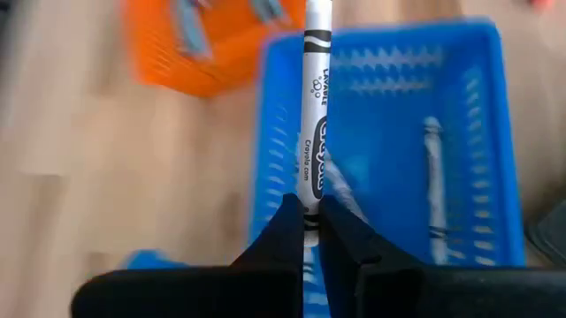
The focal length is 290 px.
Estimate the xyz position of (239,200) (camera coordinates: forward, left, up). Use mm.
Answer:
(205, 35, -30)

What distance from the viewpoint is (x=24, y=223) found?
0.784ft

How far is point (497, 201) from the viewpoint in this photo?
4.87 inches

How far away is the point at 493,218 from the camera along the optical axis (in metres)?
0.126

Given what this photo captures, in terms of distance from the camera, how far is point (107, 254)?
0.217m

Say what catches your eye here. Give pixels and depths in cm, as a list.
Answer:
- white crayon [315,105]: 9.3 cm

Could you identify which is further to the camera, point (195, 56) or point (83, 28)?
point (83, 28)

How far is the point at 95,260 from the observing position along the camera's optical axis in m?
0.218

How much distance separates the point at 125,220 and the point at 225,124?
0.108 m

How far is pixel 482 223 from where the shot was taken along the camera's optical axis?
0.134 meters

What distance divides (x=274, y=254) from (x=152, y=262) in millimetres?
117

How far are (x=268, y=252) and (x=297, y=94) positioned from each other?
144 millimetres

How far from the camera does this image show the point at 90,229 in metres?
0.225

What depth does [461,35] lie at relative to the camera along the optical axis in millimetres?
139

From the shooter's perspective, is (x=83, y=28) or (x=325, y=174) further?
(x=83, y=28)

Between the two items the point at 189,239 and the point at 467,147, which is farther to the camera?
the point at 189,239

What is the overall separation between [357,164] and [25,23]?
364 mm

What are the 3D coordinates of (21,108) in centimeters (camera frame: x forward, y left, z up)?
(26.8, 25.3, 4.8)
